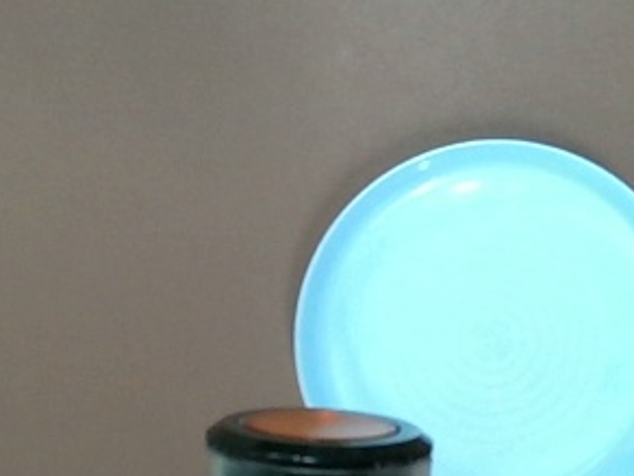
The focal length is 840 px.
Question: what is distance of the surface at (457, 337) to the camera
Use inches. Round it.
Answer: 16 inches

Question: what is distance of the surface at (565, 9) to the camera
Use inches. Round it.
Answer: 16 inches

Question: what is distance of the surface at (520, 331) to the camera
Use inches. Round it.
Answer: 16 inches

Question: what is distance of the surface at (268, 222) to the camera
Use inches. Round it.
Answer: 16 inches

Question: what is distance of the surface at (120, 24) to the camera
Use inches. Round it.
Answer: 17 inches

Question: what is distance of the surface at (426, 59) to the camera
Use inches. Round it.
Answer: 16 inches

